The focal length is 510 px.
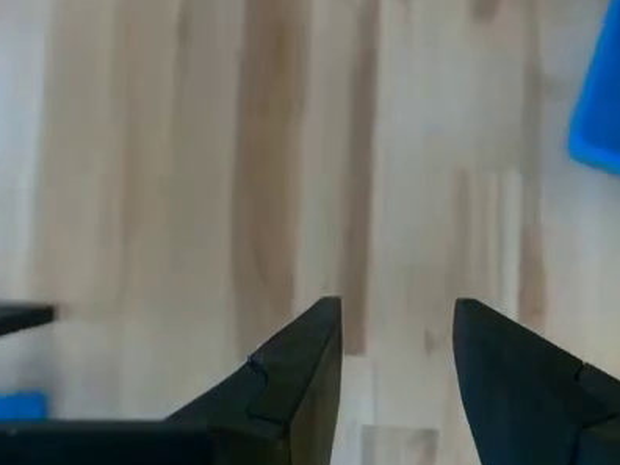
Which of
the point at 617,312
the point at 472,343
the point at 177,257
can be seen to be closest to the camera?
the point at 472,343

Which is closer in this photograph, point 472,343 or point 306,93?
point 472,343

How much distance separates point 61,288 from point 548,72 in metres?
0.338

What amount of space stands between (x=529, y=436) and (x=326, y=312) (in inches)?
1.62

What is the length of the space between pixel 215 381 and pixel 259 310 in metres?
0.052

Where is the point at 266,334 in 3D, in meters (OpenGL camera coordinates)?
(-0.026, -0.063, -0.317)

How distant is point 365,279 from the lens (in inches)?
12.17

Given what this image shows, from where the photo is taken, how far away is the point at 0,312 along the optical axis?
0.349 metres

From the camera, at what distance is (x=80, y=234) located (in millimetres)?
344

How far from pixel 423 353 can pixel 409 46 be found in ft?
0.627

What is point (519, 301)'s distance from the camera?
0.957 feet

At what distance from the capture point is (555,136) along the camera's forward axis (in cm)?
29.5

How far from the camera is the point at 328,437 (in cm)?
8.5

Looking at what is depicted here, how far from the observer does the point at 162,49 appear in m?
0.345

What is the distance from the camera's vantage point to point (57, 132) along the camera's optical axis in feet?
1.159

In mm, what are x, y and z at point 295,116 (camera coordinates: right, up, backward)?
(-9, 74, -325)

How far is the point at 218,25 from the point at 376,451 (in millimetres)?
288

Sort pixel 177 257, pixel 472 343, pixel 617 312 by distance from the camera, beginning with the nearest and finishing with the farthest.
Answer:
pixel 472 343 → pixel 617 312 → pixel 177 257

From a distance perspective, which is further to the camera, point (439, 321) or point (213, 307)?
point (213, 307)

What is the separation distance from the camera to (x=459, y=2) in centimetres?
31.2

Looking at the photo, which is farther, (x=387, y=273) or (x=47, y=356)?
(x=47, y=356)

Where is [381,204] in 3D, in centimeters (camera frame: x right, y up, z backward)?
(4.4, 1.7, -31.1)

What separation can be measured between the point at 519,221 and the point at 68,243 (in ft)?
0.943
